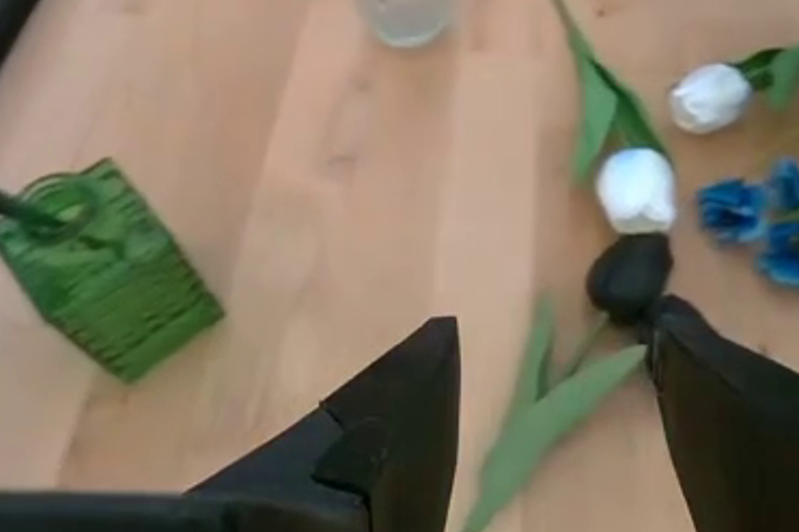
**Would a gripper entering from the left border of the photo reach the green vase sooner than one entering from the right border?**
yes

**If this photo were rotated 360 degrees, which side would the green vase be on, left or right?**
left

